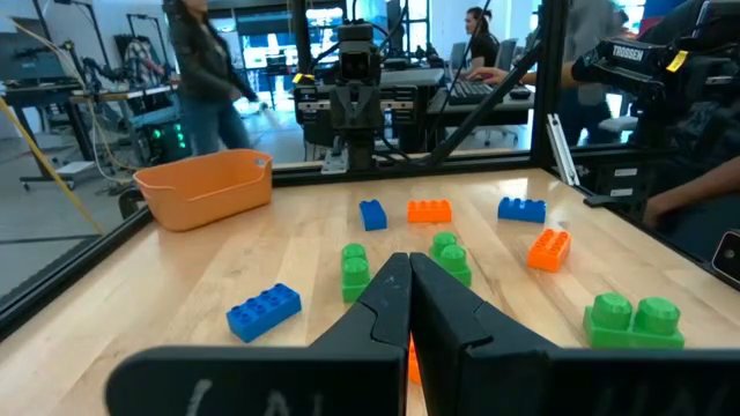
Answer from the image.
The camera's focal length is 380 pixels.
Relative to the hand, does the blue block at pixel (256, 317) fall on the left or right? Left.
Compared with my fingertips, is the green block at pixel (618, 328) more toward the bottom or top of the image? Bottom.
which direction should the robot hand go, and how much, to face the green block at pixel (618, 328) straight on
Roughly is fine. 185 millimeters right, 134 millimeters down.
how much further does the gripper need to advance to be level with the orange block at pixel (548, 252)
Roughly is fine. Around 273 millimeters.
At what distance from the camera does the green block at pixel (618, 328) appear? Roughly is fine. Around 297 millimeters.
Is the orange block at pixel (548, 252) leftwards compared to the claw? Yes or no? No.
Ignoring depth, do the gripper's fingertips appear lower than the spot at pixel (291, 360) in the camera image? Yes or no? No.
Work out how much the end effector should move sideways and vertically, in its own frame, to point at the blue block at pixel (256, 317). 118 millimeters left, 151 millimeters down.
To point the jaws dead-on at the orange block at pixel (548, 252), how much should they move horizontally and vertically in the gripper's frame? 181 millimeters right, 126 millimeters down.
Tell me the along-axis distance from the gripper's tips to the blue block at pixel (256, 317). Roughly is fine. Around 191 millimeters.
